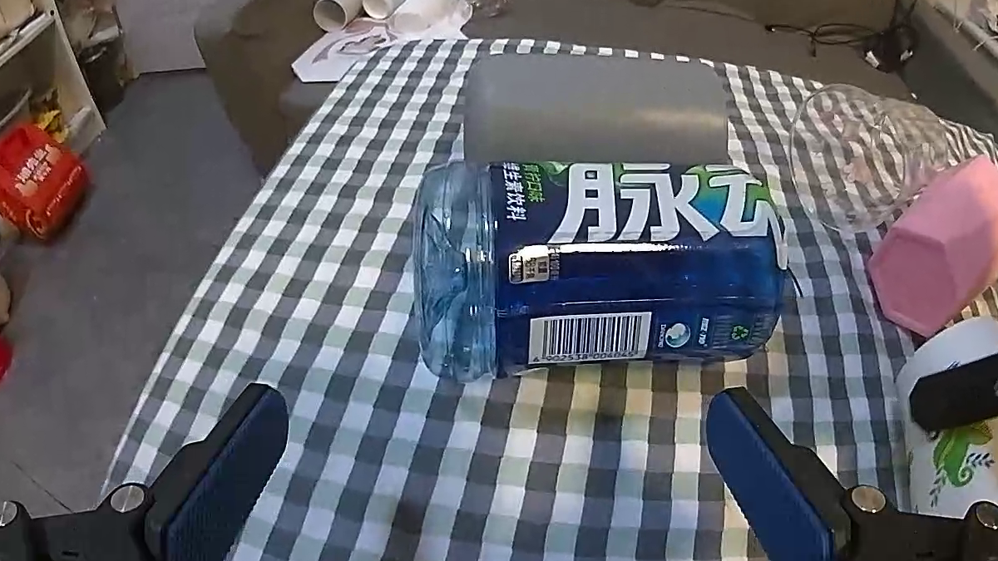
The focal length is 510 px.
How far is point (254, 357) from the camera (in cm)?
18.1
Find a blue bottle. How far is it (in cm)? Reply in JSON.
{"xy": [536, 263], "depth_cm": 13.1}
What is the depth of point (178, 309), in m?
0.85
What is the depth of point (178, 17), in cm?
133.8
